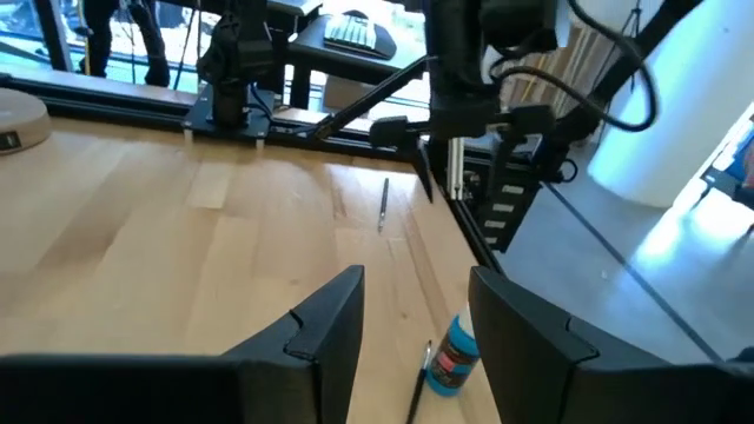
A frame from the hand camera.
The distance from the fingertips to the blue paint bottle at column 456, row 355 is 226 millimetres.
